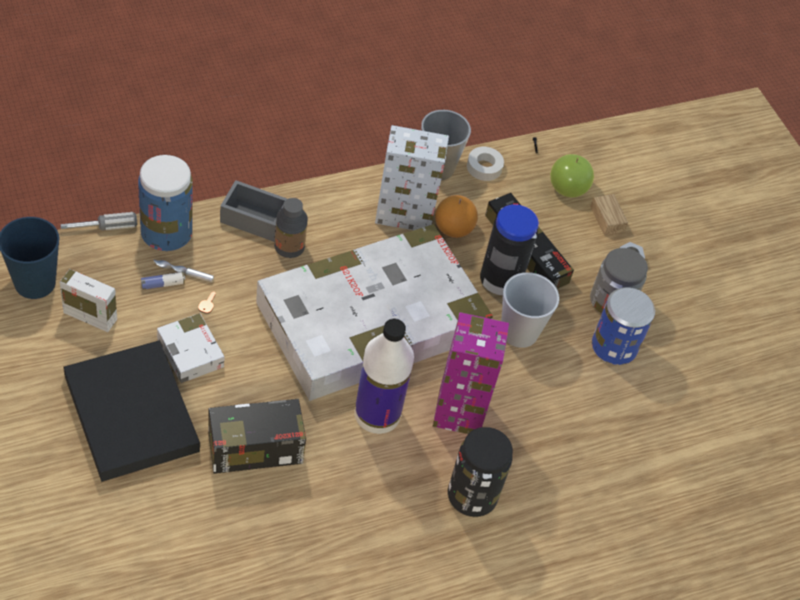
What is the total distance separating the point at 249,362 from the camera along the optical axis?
2.077 meters

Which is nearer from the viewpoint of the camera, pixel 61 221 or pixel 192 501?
pixel 192 501

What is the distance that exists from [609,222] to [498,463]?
1.948 feet

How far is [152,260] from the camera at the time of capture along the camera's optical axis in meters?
2.169

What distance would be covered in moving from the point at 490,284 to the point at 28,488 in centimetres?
76.6

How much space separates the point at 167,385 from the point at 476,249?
1.856 ft

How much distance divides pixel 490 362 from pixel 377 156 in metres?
1.515

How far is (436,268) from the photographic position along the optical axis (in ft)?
7.070

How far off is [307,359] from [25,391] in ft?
1.341

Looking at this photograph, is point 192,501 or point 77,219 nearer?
point 192,501

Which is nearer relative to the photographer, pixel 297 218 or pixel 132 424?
pixel 132 424

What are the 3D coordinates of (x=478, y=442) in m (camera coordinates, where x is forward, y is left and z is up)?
(1.883, -0.107, -0.193)

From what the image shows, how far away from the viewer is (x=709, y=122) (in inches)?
98.60

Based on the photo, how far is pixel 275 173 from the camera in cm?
326.6

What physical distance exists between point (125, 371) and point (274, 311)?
0.772 feet

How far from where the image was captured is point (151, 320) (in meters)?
2.102

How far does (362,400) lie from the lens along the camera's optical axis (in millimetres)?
1987

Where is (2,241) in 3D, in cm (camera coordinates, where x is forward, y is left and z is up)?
(203.9, 58.4, 8.6)

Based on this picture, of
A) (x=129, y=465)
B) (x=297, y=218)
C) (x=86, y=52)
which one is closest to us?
(x=129, y=465)

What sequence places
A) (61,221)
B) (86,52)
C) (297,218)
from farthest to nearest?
(86,52)
(61,221)
(297,218)

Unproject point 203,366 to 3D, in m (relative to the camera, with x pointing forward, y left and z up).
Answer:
(2.036, 0.288, -0.097)

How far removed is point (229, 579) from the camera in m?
1.866

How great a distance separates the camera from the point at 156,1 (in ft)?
11.706
